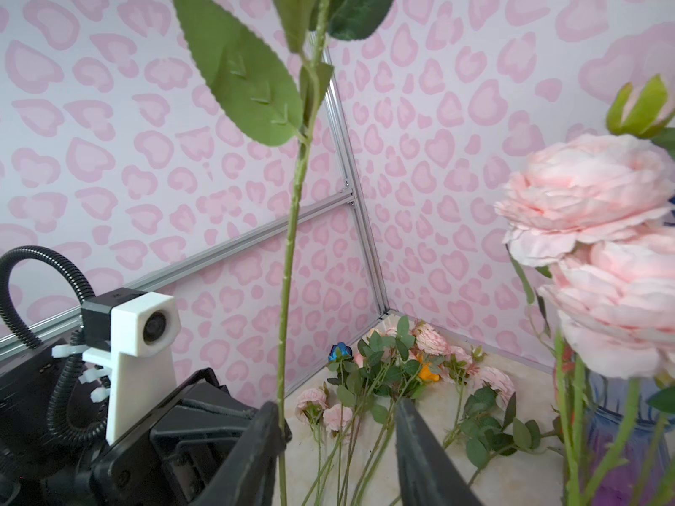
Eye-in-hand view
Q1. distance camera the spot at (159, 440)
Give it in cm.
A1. 17 centimeters

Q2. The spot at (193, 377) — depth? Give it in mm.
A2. 229 millimeters

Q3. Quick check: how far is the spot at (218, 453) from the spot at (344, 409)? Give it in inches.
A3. 18 inches

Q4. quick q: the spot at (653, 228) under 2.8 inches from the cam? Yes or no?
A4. No

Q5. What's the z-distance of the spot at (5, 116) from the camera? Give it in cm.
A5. 47 centimeters

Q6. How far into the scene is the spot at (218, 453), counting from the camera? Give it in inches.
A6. 7 inches

